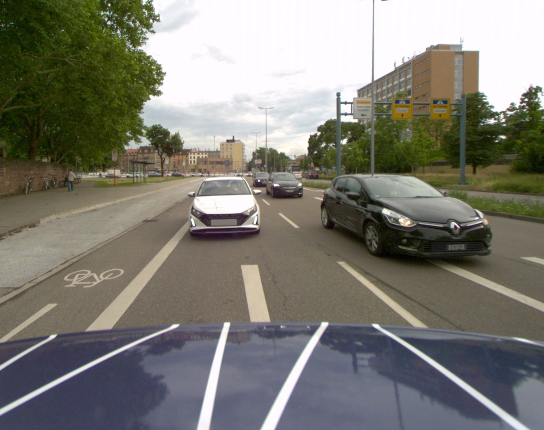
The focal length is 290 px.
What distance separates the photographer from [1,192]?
1348 cm

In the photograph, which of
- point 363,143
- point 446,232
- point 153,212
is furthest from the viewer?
point 363,143

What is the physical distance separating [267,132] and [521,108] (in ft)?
107

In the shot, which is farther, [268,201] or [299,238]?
[268,201]

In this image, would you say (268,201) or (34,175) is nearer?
(268,201)

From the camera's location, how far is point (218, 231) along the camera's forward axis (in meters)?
6.44

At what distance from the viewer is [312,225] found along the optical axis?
9.17m

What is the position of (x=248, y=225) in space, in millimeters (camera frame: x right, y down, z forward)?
(-568, 211, 6582)

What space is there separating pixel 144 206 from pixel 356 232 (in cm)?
1177

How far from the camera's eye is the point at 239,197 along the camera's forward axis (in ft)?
27.7

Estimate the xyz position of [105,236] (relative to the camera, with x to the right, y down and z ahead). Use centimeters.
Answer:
(-476, 62, 772)

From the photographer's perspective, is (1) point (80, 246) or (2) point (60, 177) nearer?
(1) point (80, 246)

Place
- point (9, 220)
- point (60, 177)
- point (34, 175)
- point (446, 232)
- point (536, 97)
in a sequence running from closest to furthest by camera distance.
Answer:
point (446, 232) < point (9, 220) < point (34, 175) < point (60, 177) < point (536, 97)

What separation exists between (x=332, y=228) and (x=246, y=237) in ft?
7.50

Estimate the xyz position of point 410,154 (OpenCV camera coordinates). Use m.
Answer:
(14.42, -6.60, 32.94)

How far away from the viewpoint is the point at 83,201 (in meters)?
13.7

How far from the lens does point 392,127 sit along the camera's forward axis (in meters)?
55.1

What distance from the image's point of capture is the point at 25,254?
568cm

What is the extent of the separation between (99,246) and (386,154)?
5559cm

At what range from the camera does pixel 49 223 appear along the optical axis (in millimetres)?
8671

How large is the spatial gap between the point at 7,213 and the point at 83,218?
2624 millimetres

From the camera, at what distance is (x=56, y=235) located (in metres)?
7.41

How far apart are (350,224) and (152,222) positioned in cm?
693
